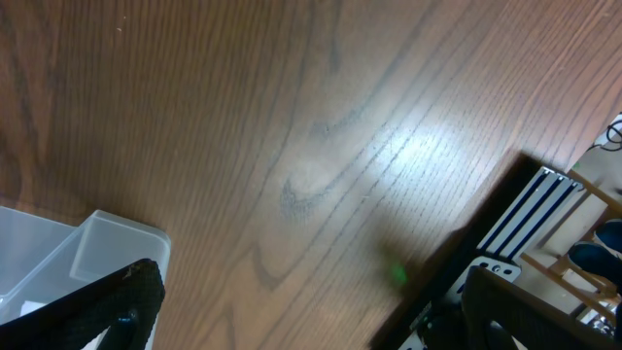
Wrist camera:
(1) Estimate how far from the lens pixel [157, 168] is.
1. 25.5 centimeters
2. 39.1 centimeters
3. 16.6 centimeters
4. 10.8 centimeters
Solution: 1
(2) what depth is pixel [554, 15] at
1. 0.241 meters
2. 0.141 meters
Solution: 1
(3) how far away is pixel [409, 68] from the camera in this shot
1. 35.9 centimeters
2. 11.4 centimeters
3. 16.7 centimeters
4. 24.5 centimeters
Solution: 4
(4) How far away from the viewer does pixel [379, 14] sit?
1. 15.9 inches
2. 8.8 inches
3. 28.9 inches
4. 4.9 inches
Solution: 2
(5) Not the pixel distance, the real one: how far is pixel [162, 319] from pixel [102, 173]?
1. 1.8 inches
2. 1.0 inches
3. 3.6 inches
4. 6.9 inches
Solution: 4
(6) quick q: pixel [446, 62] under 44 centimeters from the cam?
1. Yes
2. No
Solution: 1
